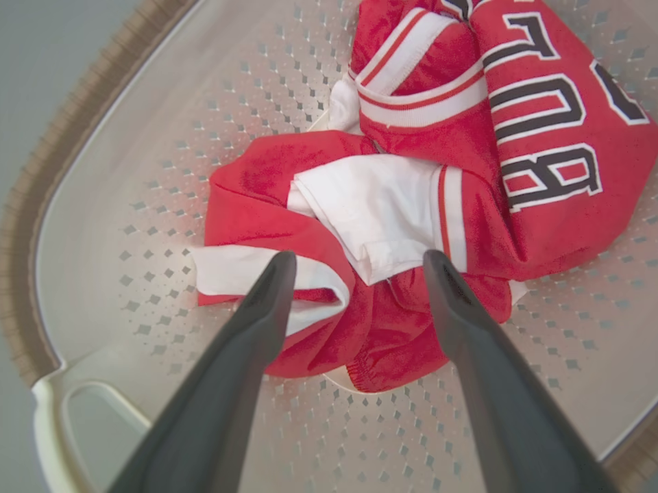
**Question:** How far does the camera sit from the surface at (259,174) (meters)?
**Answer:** 0.209 m

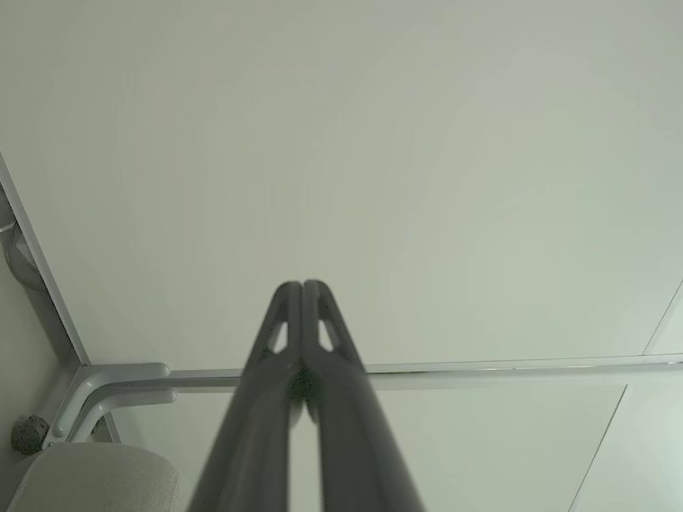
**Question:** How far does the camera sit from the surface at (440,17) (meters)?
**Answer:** 0.597 m

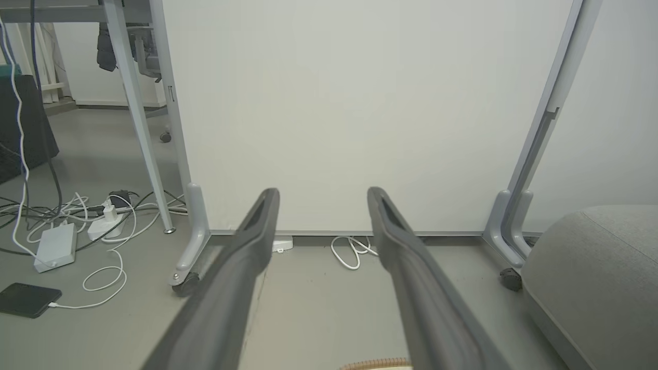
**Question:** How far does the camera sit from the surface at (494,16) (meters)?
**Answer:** 0.571 m

